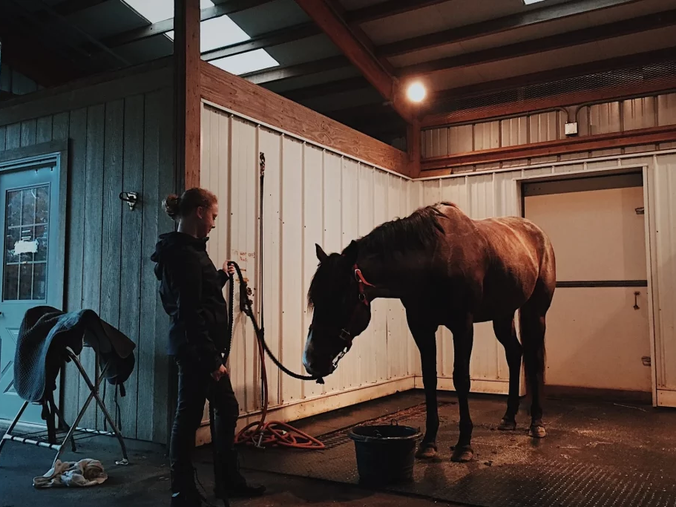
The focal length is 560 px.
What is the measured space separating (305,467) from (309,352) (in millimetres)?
837

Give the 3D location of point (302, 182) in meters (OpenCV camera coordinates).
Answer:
(-0.32, -0.64, 5.09)

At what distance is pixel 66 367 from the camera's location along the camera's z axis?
14.4ft

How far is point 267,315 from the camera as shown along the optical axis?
182 inches

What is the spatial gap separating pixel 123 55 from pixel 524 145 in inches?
183

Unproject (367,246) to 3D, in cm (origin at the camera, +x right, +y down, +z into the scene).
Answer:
(18, -4, 347)

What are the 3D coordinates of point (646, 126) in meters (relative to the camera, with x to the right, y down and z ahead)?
(3.17, -1.30, 5.67)

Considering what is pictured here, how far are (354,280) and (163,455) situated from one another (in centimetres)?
177

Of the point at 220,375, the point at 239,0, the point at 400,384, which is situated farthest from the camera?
the point at 400,384

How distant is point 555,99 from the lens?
6061 millimetres

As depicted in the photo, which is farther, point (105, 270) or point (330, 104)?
point (330, 104)

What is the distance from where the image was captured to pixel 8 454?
12.7 ft

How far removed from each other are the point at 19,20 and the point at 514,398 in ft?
20.2

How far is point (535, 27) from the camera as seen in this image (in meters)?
5.57

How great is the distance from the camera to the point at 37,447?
411 centimetres

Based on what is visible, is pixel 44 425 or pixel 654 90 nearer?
pixel 44 425

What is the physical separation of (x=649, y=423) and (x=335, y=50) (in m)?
4.74

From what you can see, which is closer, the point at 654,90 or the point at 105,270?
the point at 105,270

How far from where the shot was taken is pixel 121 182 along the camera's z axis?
13.8 feet

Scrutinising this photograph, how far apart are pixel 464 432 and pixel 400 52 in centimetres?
419

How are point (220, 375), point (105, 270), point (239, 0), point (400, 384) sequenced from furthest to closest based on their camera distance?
point (400, 384) → point (239, 0) → point (105, 270) → point (220, 375)

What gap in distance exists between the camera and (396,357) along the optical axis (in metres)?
6.37

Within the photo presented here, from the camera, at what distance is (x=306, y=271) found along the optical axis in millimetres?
5103
